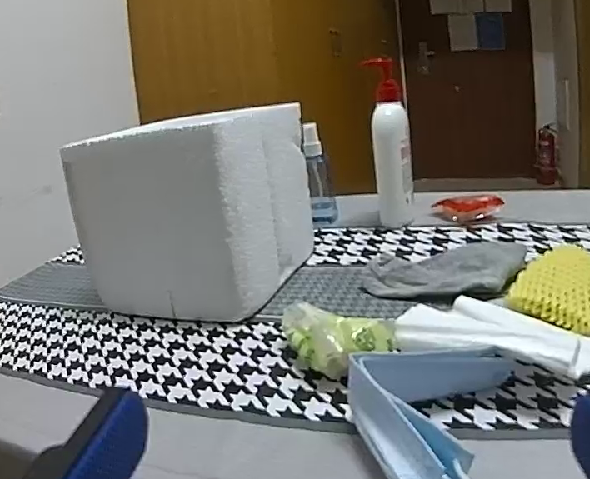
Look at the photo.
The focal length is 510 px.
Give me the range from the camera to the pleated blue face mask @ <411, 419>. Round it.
22 centimeters
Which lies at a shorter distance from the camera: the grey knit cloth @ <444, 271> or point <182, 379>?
point <182, 379>
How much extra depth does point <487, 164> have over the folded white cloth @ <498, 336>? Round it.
363 centimeters
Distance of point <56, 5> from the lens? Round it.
140 centimeters
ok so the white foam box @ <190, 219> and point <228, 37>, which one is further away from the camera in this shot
point <228, 37>
